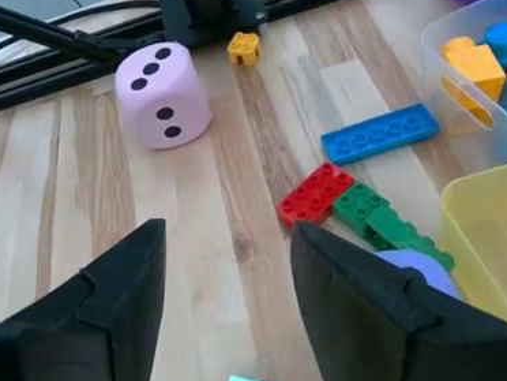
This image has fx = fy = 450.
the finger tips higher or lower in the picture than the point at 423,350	higher
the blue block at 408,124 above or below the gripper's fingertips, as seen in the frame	above
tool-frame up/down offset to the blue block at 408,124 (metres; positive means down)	+0.051
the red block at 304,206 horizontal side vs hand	right
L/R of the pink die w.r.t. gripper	left
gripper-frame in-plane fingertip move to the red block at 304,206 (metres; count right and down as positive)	(+0.084, +0.109)
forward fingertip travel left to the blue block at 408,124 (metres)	0.284
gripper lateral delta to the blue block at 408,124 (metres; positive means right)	+0.183
